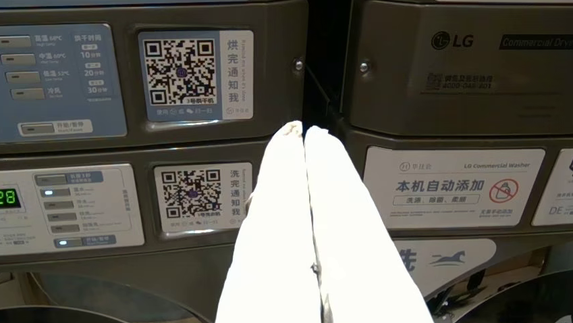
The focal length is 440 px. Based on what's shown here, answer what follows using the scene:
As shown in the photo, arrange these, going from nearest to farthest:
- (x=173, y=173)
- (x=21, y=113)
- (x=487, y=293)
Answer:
(x=21, y=113)
(x=173, y=173)
(x=487, y=293)

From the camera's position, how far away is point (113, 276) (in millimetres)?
500

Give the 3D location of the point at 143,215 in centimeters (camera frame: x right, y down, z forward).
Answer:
(-15.4, 5.7, 46.5)

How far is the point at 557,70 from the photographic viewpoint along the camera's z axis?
0.439m

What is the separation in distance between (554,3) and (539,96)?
0.295ft

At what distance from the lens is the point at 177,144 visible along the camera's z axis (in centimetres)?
43.4

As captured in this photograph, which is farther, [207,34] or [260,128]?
[260,128]

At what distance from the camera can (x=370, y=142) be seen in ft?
1.557

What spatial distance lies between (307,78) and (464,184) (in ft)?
0.685

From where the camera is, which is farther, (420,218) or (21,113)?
(420,218)

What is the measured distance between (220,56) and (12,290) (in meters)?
0.387

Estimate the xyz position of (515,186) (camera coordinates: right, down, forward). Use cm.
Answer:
(25.5, 2.8, 50.9)

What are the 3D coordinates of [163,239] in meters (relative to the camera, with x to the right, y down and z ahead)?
(-0.138, 0.087, 0.487)

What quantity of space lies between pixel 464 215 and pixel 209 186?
0.965 feet

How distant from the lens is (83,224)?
1.493ft

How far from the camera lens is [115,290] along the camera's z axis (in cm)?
52.8

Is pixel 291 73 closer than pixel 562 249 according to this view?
Yes

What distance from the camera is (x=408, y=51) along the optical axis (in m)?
0.418

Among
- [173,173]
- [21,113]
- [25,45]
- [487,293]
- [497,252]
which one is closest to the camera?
[25,45]

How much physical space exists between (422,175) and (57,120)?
37.3cm

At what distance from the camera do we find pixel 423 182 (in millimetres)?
494

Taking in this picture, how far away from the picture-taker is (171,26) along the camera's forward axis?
375 millimetres

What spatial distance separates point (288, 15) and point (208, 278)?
12.55 inches
